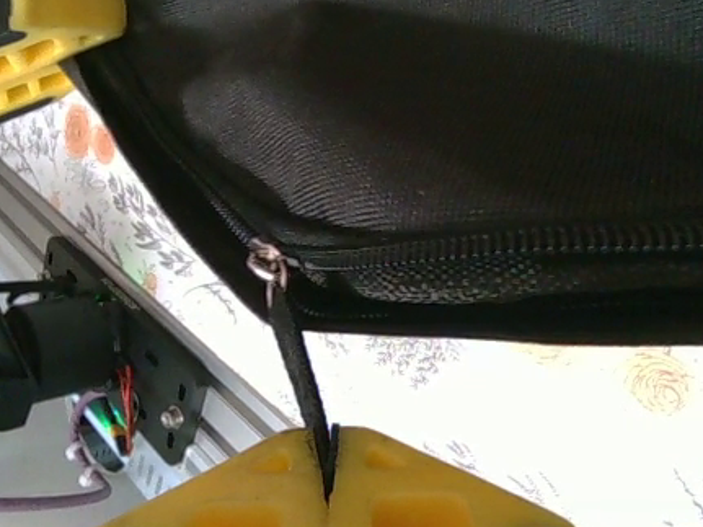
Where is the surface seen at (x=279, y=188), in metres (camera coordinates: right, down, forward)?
(-0.017, -0.018, 0.149)

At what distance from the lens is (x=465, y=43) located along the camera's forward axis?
6.25 inches

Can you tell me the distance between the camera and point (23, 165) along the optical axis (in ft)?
1.691

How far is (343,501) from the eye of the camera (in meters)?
0.072

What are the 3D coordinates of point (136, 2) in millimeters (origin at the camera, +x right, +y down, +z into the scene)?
(-71, -86, 200)

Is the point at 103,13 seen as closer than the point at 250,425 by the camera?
Yes

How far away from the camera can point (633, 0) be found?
144 millimetres

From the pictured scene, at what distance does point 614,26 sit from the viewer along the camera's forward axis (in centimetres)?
14.7

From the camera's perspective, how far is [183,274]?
1.248ft

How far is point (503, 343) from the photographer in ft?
0.821

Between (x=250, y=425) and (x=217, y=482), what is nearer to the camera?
(x=217, y=482)

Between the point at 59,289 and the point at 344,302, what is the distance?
0.373 m

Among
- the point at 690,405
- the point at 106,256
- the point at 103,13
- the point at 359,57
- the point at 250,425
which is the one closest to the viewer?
the point at 359,57

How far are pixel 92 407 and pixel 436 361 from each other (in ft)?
0.970

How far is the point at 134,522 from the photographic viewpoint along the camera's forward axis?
0.221ft

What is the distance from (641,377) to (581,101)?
0.113 meters

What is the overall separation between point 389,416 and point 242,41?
17.8 centimetres

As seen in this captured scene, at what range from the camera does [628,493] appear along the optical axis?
226 millimetres

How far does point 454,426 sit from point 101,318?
0.244 meters

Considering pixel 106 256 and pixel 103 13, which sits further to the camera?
pixel 106 256

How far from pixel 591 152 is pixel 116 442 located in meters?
0.396

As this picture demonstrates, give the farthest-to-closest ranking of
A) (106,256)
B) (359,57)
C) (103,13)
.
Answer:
(106,256) → (103,13) → (359,57)

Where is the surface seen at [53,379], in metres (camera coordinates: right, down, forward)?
(-0.178, 0.069, 0.374)
